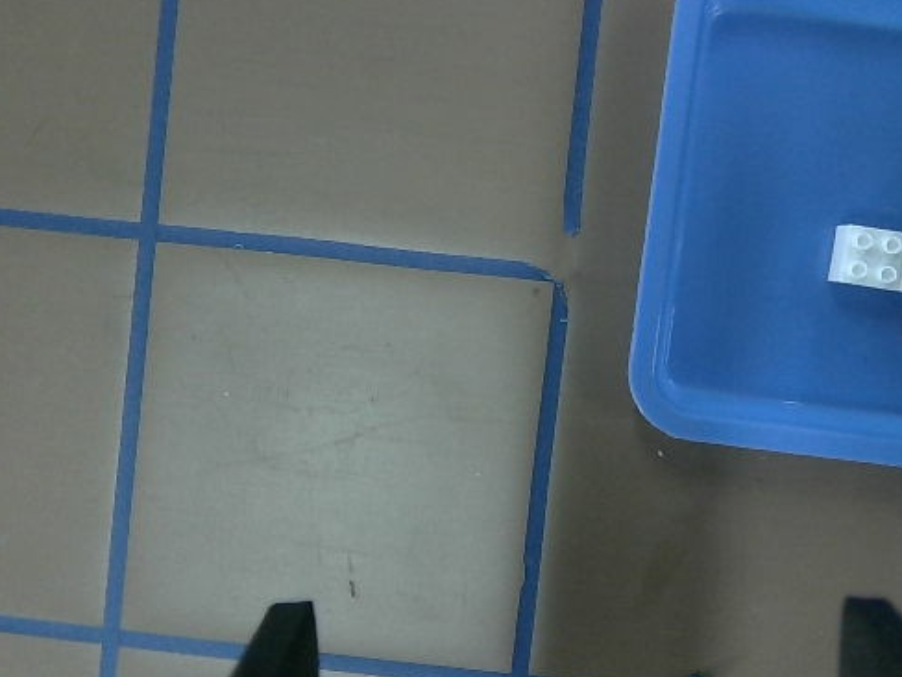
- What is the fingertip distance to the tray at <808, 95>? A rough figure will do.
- About 40 centimetres.
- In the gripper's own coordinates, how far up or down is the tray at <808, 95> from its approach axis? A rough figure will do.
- 14 centimetres up.
